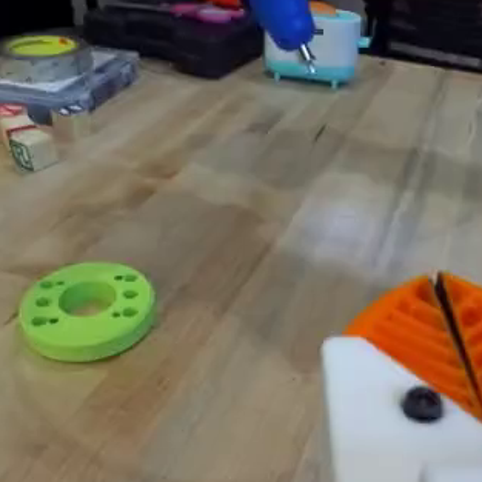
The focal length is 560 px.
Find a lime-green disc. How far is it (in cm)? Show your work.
Position in the image: (87, 307)
Edges: (19, 311), (154, 311)
Apparent size = 154 - 19 = 135 px
Actual size ≈ 8.8 cm
Distance = focal length · actual size / apparent size = 560 · 8.8 / 135 = 36.5 cm
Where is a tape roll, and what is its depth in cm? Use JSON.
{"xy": [36, 57], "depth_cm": 64.8}
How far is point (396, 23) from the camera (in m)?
1.644
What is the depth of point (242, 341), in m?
0.393
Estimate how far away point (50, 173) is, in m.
0.560
